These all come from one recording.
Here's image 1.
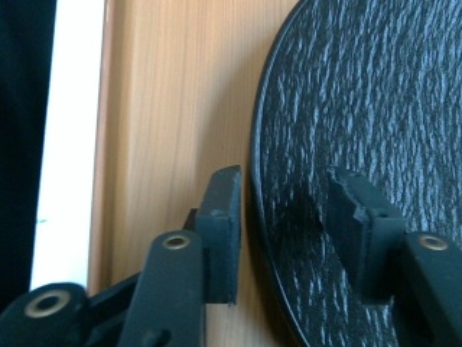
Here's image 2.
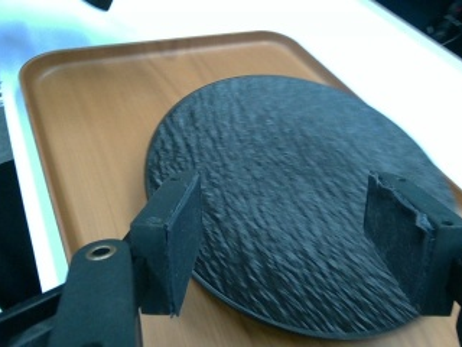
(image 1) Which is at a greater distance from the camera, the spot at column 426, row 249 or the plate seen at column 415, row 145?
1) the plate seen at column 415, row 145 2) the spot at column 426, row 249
1
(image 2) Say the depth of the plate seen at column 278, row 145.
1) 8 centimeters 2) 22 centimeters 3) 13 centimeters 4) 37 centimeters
2
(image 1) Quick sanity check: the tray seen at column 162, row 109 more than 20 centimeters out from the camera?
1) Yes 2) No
2
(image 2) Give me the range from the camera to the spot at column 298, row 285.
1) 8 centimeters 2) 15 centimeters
2
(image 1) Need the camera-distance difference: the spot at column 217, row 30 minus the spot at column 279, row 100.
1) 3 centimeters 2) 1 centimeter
1
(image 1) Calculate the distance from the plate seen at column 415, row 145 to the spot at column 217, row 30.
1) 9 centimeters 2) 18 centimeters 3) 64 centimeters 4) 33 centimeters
1
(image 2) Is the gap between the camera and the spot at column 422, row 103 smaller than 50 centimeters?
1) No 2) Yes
2
